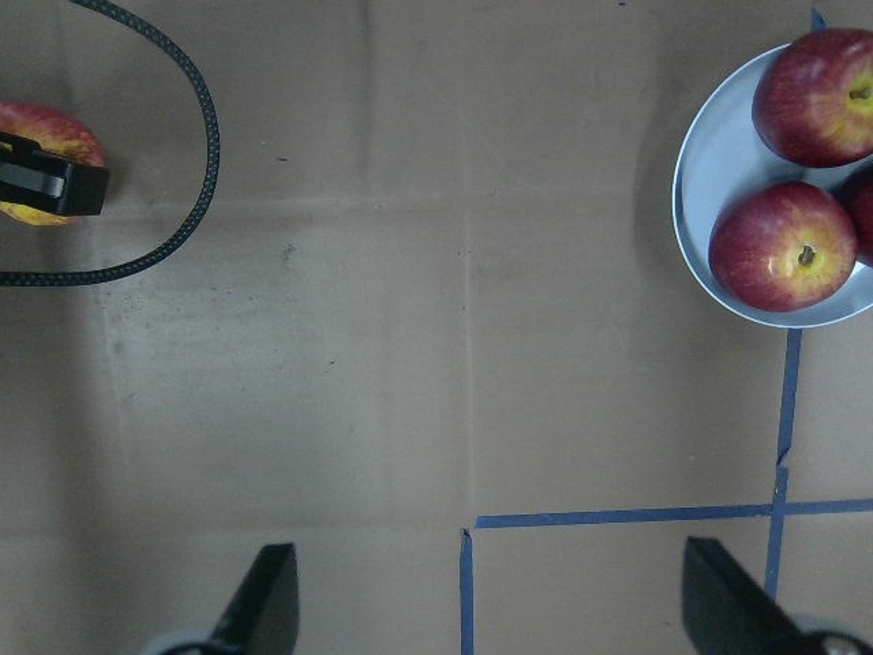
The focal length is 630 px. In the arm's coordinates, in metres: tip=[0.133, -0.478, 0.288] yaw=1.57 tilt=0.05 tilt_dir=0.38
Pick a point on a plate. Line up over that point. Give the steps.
Plate: at (703, 205)
Going straight down, the gripper lands at: (452, 350)
Offset right in the picture ≈ 0.170 m
Offset up in the picture ≈ 0.096 m
Picture right, in the arm's axes = (cos(yaw), sin(yaw)) = (cos(1.57), sin(1.57)) = (0.001, 1.000)
Picture up, in the arm's axes = (-sin(yaw), cos(yaw)) = (-1.000, 0.001)
Move = offset right × picture right + offset up × picture up = 0.170 × (0.001, 1.000) + 0.096 × (-1.000, 0.001) = (-0.096, 0.170) m
Goal = tip + move = (0.133, -0.478) + (-0.096, 0.170) = (0.037, -0.308) m
Distance to move = √((-0.096)² + 0.170²) = 0.195 m
Lined up to begin with (within 0.02 m)? 0.195 ≥ 0.02, so no
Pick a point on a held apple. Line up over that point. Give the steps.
Held apple: at (38, 135)
Going straight down, the gripper lands at: (452, 350)
Offset right in the picture ≈ -0.235 m
Offset up in the picture ≈ 0.143 m
Picture right, in the arm's axes = (cos(yaw), sin(yaw)) = (cos(1.57), sin(1.57)) = (0.001, 1.000)
Picture up, in the arm's axes = (-sin(yaw), cos(yaw)) = (-1.000, 0.001)
Move = offset right × picture right + offset up × picture up = -0.235 × (0.001, 1.000) + 0.143 × (-1.000, 0.001) = (-0.143, -0.235) m
Goal = tip + move = (0.133, -0.478) + (-0.143, -0.235) = (-0.010, -0.713) m
Distance to move = √((-0.143)² + (-0.235)²) = 0.275 m
Lined up to begin with (within 0.02 m)? 0.275 ≥ 0.02, so no
